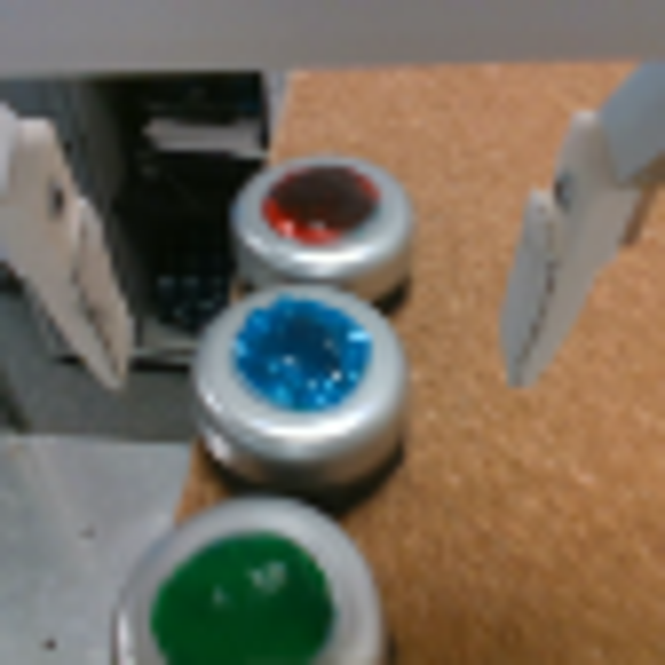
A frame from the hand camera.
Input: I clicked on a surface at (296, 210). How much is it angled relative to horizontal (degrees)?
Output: 10
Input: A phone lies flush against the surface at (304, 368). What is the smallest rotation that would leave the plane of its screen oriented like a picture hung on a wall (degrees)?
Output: 81
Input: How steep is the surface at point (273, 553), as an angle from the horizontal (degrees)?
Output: 10
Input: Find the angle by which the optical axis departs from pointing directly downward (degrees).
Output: 43
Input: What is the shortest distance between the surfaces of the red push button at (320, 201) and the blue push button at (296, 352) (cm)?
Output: 3.3
